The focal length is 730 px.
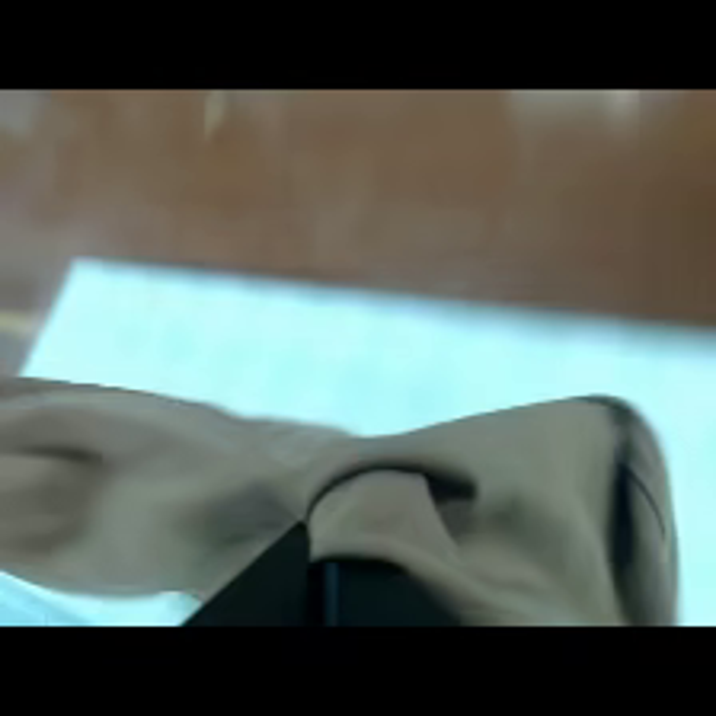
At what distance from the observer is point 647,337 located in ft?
1.893

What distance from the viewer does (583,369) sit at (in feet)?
1.936

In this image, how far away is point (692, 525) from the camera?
50.8 cm

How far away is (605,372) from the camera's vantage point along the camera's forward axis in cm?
58.1

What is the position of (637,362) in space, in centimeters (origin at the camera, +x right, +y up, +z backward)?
(25.5, 2.7, -57.2)

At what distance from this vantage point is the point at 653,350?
571mm

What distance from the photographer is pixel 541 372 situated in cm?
60.5

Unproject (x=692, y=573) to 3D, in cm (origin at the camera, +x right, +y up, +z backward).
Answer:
(25.6, -11.9, -49.5)

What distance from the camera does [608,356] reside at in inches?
23.01

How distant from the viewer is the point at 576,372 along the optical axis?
0.591 meters

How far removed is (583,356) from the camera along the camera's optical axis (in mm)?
594
